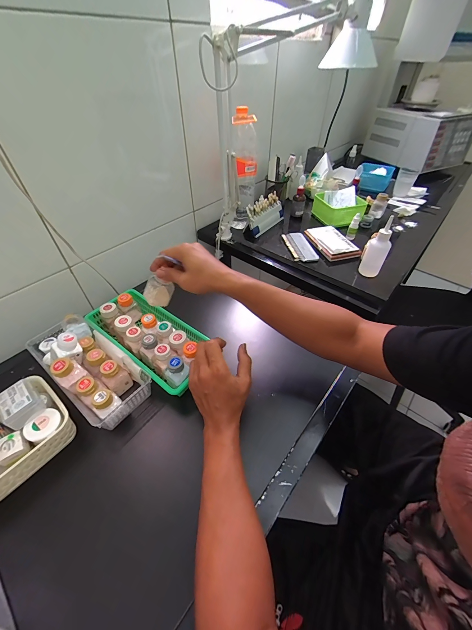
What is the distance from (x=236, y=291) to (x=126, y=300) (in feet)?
0.957

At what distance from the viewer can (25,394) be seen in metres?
0.414

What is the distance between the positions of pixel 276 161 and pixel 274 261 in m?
0.454

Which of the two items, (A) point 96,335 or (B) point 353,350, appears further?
(A) point 96,335

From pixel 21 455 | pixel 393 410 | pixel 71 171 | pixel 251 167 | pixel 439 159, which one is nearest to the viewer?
pixel 21 455

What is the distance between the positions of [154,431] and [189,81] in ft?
3.051

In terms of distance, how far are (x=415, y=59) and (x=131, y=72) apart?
133.0 centimetres

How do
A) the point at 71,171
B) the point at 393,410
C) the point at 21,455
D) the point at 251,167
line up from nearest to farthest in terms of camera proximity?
the point at 21,455
the point at 393,410
the point at 251,167
the point at 71,171

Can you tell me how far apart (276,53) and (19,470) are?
128.9cm

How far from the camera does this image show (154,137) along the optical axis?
2.924ft

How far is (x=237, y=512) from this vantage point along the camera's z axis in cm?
32.3

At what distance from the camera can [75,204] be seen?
111.7 cm

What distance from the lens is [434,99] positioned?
1280 mm

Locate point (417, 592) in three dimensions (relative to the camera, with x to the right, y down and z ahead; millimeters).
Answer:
(194, 296, 270)

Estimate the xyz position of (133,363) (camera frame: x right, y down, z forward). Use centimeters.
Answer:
(-19.1, 8.9, 47.0)

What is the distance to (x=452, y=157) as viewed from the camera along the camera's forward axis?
4.264 feet

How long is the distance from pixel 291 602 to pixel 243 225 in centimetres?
88.0

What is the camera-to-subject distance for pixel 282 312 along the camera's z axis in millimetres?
432

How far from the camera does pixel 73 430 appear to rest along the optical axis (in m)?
0.439

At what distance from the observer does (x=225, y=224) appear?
0.796 m

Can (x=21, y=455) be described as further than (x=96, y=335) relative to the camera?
No

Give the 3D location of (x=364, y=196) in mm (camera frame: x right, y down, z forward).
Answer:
(530, -488, 1039)

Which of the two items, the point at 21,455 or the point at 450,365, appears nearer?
the point at 450,365
